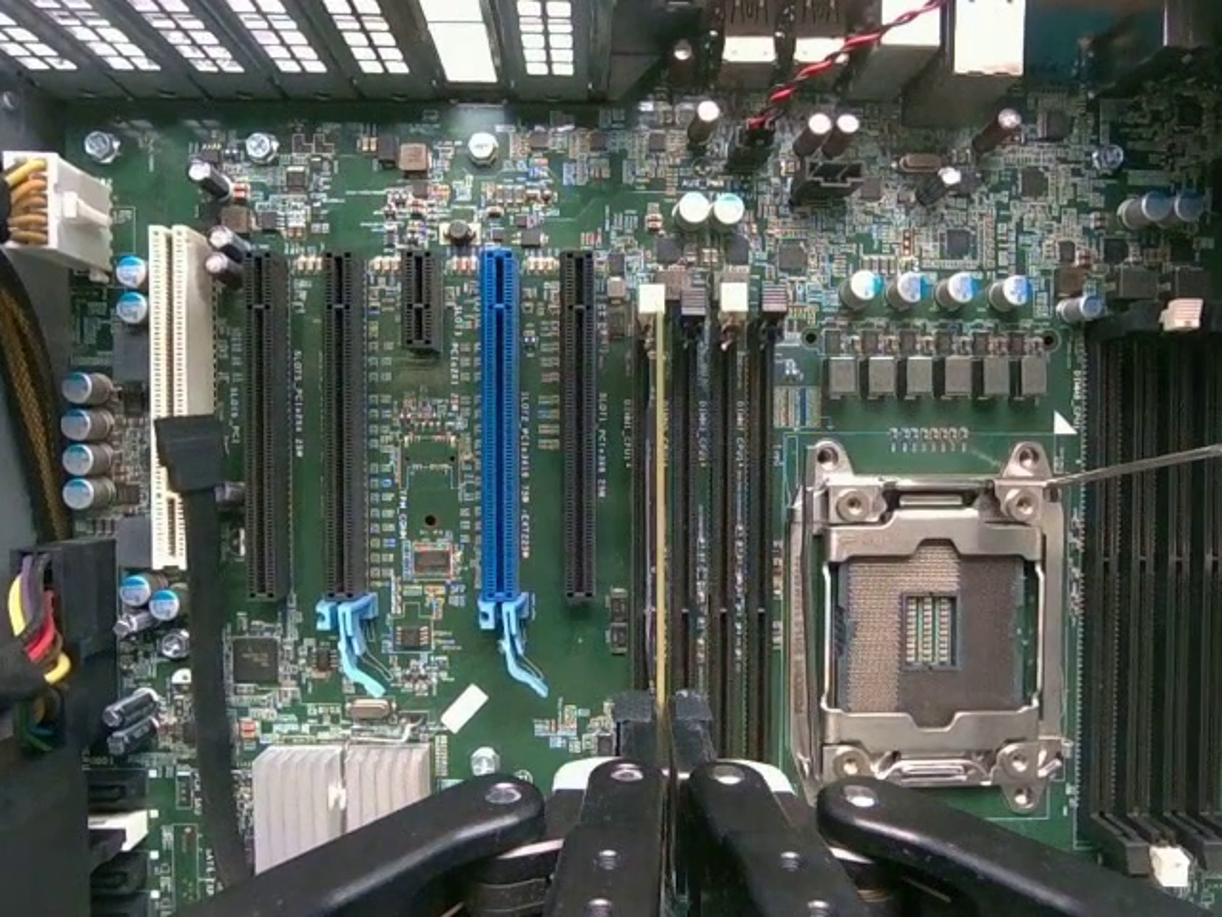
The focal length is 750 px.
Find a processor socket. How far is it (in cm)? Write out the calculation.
Position in the image: (927, 581)
Endpoints: (789, 623), (1062, 628)
Span in pixels = sqrt((1062 - 789)^2 + (628 - 623)^2) = 273 px
Real span: about 7.6 cm
Depth = focal length * real span / span in pixels = 750 * 7.6 / 273 = 20.9 cm
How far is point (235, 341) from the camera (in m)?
0.200
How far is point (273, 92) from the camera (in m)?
0.195
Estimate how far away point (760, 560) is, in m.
0.202
